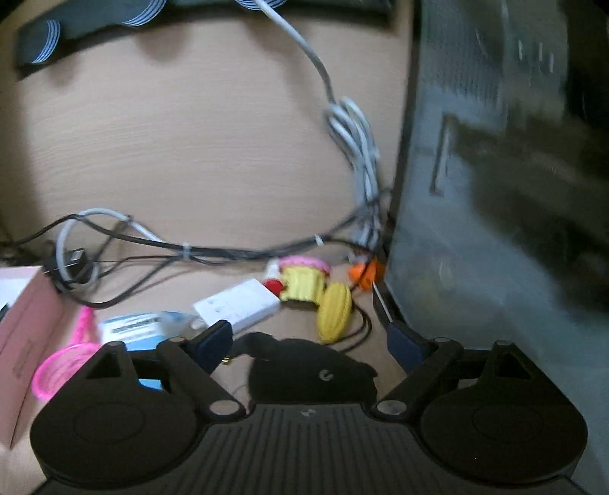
distance from camera to the yellow ridged toy located at (335, 312)? Report lengths in mm. Leave out the unit. Answer: 271
Is the yellow cupcake toy located at (304, 281) more than 400 millimetres from where the picture was taken? Write 1 for yes and 0 for no. Answer: 0
I need to know: is the white box located at (238, 304) nearer the camera than the dark computer case located at (495, 171) is? Write 1 for yes and 0 for no. Answer: 0
What's the distance to the surface at (182, 172) from the camera position? Report lengths in mm. Leave out the unit. Answer: 299
Tell me the distance from the viewpoint to the surface at (190, 371). Report lengths in mm. Leave out the unit. Answer: 68
In this picture, how far from the camera is the surface at (115, 53)? Report lengths in mm. Leave out the unit. Answer: 205
